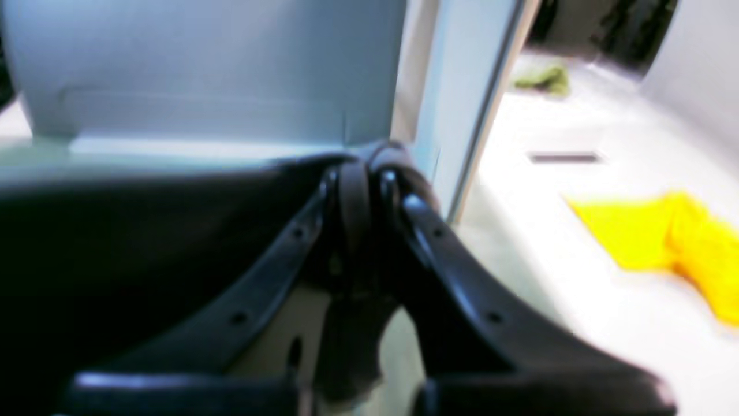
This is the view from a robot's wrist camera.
Q: Find the depth of the surface at column 607, row 196. Use metres. Answer in a sentence.
A: Relative to the camera, the surface at column 607, row 196 sits at a depth of 0.669 m.
Q: How far apart, point to point, are the yellow cloth at column 663, row 231 and the surface at column 128, row 92? Use metres. Answer in a sentence.
A: The yellow cloth at column 663, row 231 and the surface at column 128, row 92 are 1.049 m apart.
Q: How far does the camera sit from the surface at column 654, row 244? Use metres. Answer in a sentence.
A: The surface at column 654, row 244 is at a depth of 0.553 m.
Q: Which one is deeper in the image, the surface at column 392, row 26 or the surface at column 523, row 19? Answer in a sentence.
A: Given the surface at column 523, row 19 and the surface at column 392, row 26, the farther one from the lens is the surface at column 392, row 26.
Q: In terms of distance to the camera, which is greater: the surface at column 275, row 17 or the surface at column 495, row 77? Answer in a sentence.
A: Out of the surface at column 275, row 17 and the surface at column 495, row 77, the one further from the camera is the surface at column 275, row 17.
Q: Distance of the yellow cloth at column 663, row 231 from camera < 1 m? Answer yes or no.
A: Yes.
